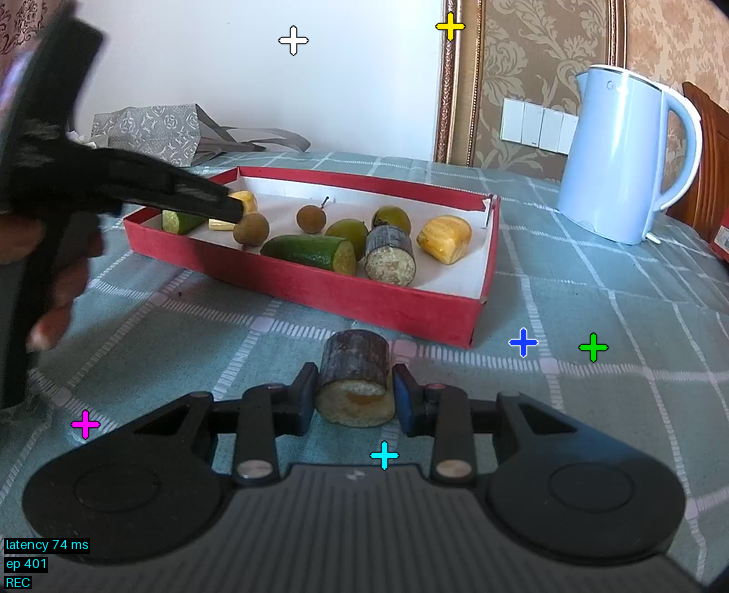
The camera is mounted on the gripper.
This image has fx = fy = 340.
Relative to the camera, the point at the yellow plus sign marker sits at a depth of 0.482 m.
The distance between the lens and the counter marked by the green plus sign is 0.188 m.
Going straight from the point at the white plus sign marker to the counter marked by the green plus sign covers 0.825 m.
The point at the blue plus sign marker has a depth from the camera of 0.196 m.
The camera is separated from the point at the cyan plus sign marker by 0.135 m.
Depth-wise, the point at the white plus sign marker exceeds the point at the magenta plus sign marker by 0.509 m.
